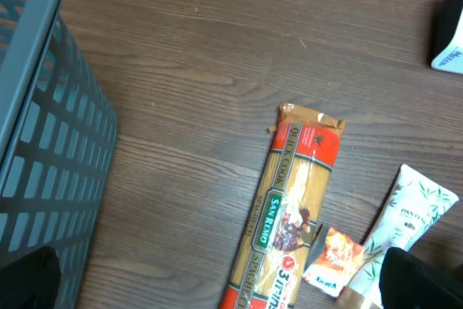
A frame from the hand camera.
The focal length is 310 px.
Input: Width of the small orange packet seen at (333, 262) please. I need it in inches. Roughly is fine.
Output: 2 in
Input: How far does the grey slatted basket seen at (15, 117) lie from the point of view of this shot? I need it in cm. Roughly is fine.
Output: 16 cm
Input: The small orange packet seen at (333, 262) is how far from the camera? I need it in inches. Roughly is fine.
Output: 15 in
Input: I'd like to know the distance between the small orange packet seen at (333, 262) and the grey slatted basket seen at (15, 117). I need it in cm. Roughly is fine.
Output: 36 cm
